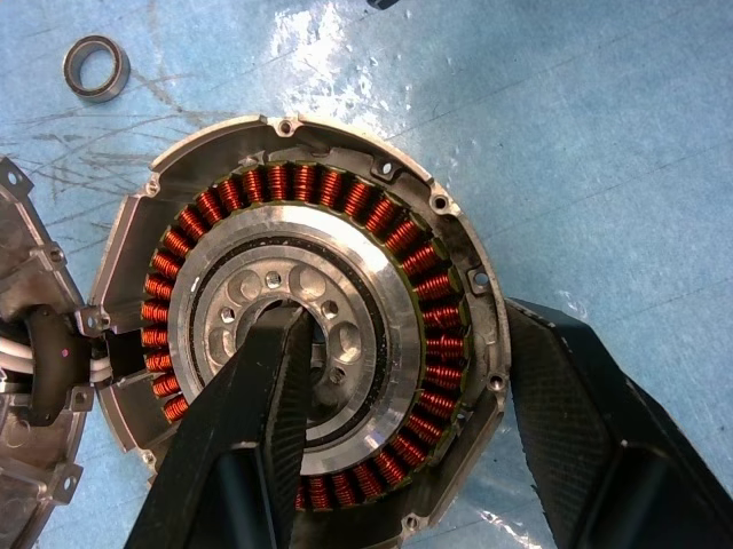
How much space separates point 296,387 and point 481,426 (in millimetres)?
39

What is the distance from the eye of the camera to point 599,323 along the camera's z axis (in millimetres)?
112

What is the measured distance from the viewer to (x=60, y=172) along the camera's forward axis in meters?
0.148

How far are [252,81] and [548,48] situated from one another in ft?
0.277

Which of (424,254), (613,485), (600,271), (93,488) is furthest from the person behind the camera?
(93,488)

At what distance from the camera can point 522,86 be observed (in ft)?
0.388

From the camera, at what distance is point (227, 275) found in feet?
0.326

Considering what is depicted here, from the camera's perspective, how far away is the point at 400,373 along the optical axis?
9.2 centimetres

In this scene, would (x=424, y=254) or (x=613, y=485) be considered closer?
(x=613, y=485)

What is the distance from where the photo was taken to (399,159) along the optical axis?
9.2 centimetres

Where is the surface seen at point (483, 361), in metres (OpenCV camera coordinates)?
(0.024, 0.017, 0.092)

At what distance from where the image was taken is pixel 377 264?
92 millimetres

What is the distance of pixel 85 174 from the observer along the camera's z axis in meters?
0.146

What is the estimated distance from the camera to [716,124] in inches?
4.33

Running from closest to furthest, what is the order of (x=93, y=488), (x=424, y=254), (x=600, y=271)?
(x=424, y=254) → (x=600, y=271) → (x=93, y=488)

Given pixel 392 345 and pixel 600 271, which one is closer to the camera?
pixel 392 345

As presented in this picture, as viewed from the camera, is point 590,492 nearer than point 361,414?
Yes

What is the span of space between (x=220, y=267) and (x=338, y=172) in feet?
0.110

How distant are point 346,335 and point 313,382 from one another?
0.012 meters

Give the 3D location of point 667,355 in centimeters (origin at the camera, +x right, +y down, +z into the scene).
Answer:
(7.4, 1.9, 10.9)

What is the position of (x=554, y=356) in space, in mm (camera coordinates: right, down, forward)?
(32, 13, 75)

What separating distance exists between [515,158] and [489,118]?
1.3cm

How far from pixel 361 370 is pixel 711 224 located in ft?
0.307
